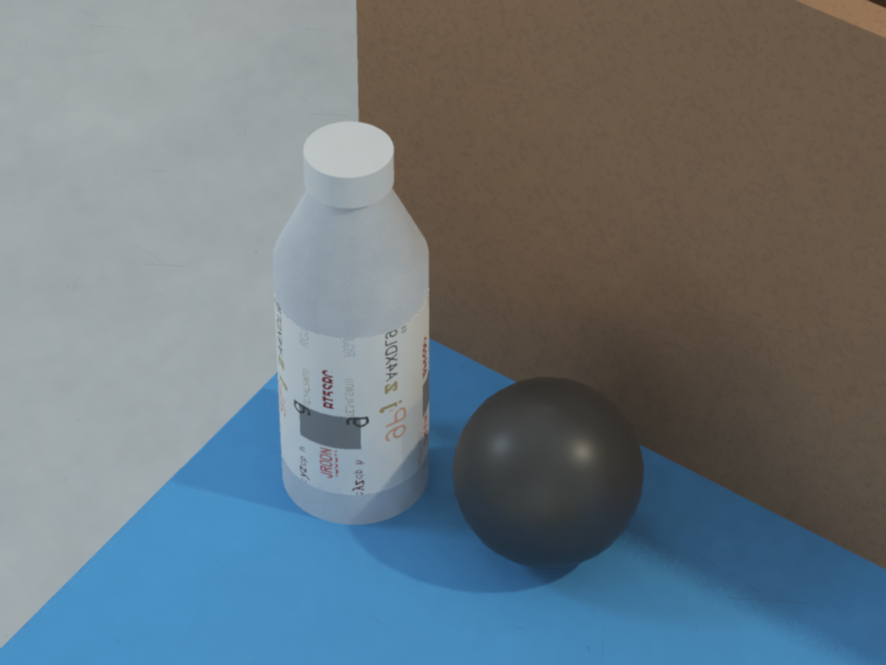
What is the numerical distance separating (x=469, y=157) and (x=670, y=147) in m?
0.095

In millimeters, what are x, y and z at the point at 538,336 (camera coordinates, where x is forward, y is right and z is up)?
(1128, 35, -2)

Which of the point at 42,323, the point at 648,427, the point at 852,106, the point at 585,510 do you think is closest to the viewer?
the point at 852,106

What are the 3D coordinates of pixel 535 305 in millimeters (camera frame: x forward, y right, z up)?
(1119, 34, 10)

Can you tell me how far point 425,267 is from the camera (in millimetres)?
1039

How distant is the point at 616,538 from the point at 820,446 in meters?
0.078

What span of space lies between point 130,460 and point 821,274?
126.9 centimetres

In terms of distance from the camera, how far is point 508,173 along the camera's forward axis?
3.571ft

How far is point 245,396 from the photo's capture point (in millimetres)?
2282

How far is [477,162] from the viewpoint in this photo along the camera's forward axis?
3.593 ft

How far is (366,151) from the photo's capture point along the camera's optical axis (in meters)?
1.014

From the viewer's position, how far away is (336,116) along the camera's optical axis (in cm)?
253.5

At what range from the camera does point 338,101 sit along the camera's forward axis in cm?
255.1

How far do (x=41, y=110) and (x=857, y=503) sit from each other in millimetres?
1566

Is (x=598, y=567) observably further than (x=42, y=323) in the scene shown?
No

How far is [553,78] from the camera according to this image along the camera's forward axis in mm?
1047

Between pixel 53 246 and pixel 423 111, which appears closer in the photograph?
pixel 423 111
